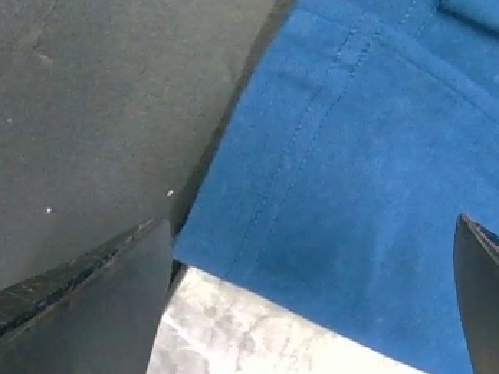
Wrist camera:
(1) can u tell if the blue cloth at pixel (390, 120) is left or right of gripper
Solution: right
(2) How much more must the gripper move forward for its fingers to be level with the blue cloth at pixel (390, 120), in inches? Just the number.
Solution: 1.6
